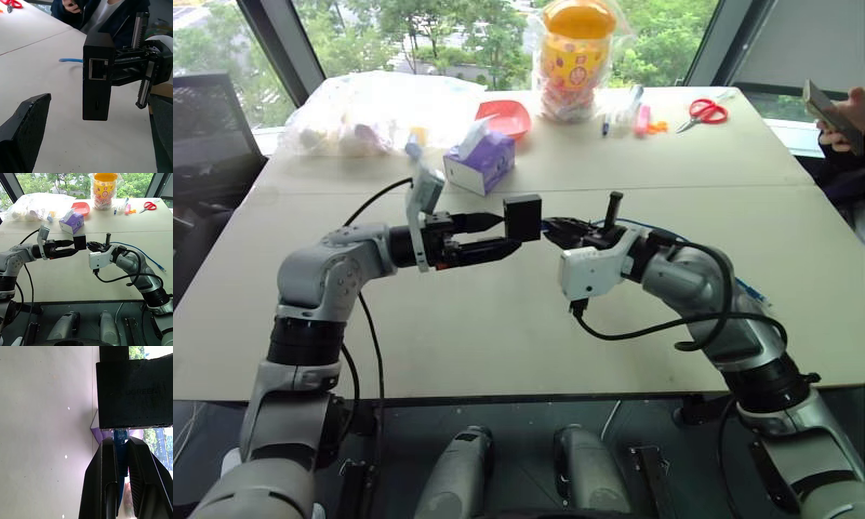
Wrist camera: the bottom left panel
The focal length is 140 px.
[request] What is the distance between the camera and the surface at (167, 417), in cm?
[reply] 7.5
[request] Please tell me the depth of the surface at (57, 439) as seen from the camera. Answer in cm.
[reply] 22.2
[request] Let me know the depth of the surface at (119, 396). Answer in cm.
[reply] 7.9
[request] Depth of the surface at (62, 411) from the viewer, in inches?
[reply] 9.7
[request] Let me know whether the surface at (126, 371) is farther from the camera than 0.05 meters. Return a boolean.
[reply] True
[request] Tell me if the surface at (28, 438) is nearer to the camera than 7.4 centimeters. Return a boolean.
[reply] False
